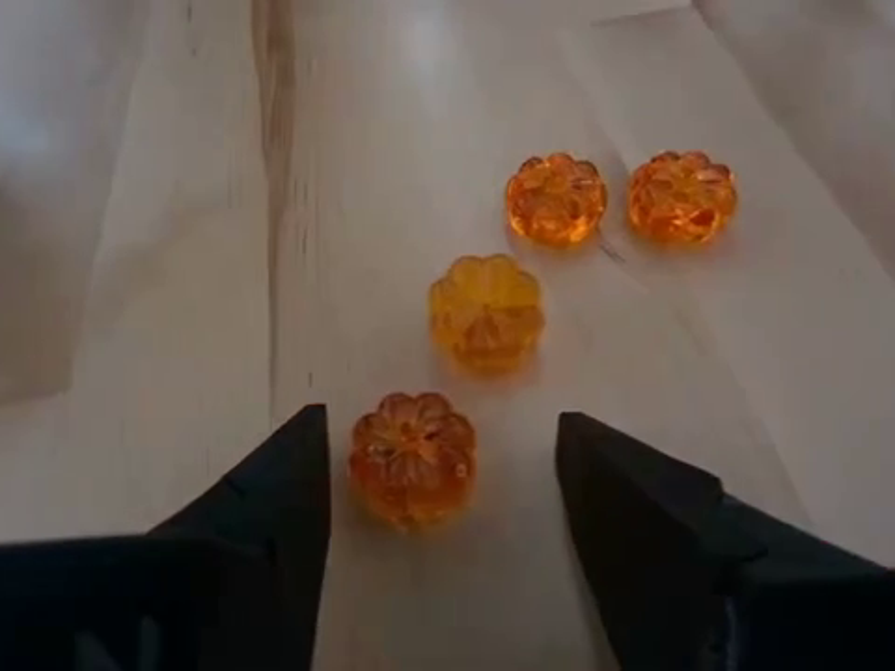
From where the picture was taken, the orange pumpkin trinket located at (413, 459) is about 10.0 cm away.
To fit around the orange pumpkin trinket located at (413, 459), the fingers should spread 2.1 cm.
